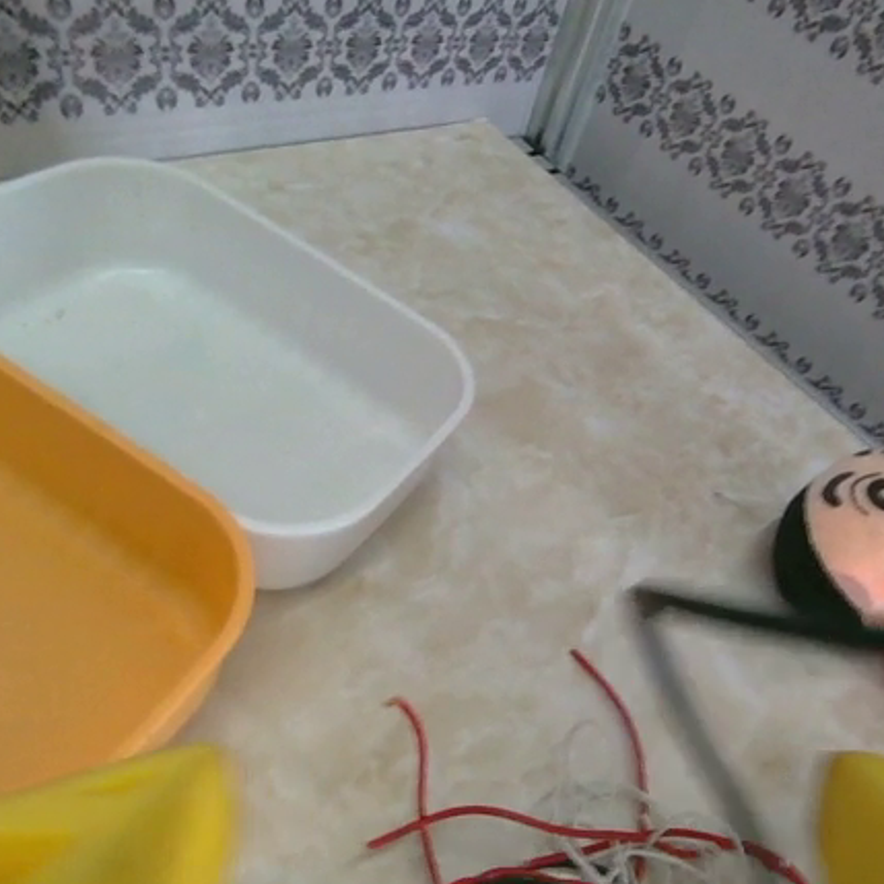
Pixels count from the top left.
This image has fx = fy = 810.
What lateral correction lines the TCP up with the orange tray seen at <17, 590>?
I'd say 20.3 cm left.
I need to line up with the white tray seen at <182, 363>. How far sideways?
Something like 18.1 cm left.
